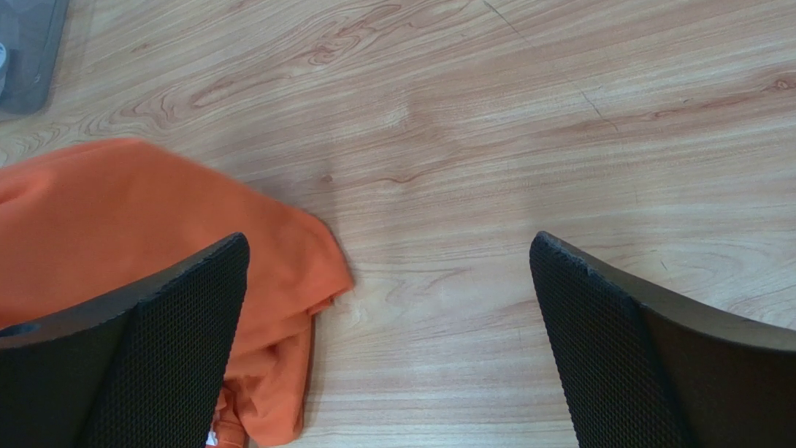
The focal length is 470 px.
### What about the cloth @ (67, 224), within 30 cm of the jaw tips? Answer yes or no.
yes

